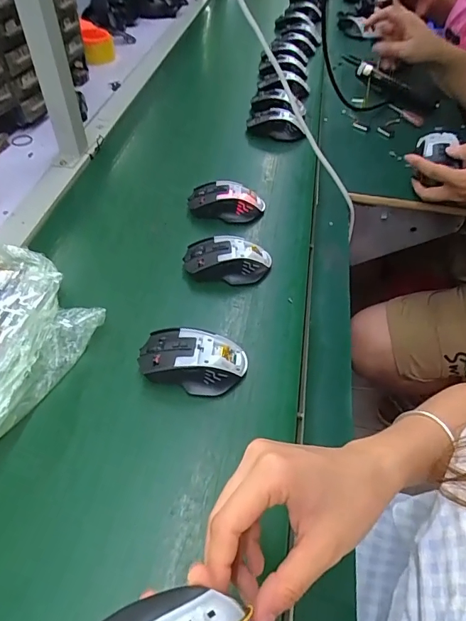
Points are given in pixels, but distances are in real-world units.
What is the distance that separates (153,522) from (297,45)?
1102mm

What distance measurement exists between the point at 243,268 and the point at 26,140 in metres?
0.540

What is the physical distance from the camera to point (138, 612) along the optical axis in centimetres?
18.8

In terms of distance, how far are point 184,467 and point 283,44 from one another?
3.480ft

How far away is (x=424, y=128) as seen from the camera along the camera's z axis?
837mm

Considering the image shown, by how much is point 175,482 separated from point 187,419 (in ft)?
0.216

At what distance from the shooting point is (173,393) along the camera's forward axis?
0.455 metres

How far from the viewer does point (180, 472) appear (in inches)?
15.85

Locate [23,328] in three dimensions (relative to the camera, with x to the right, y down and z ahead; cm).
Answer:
(-21.6, 1.9, 43.3)

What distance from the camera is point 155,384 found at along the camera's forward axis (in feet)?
1.506

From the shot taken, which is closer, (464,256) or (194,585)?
(194,585)

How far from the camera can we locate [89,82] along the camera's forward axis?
982mm

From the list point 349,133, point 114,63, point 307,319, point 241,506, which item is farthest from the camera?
point 114,63

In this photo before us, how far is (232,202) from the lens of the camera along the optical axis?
635mm

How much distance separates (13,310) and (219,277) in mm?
245

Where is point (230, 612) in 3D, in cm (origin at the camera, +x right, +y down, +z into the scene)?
(-0.1, 13.8, 19.3)

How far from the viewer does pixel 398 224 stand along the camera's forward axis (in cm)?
73.3

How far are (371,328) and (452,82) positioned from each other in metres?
0.475

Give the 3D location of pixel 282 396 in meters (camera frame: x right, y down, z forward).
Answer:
(0.054, 0.095, 0.463)

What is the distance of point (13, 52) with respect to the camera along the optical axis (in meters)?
0.718

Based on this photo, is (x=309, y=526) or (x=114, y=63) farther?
(x=114, y=63)

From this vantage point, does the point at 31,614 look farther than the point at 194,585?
Yes

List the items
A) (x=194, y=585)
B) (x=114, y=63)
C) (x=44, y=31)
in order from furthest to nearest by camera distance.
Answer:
(x=114, y=63), (x=44, y=31), (x=194, y=585)
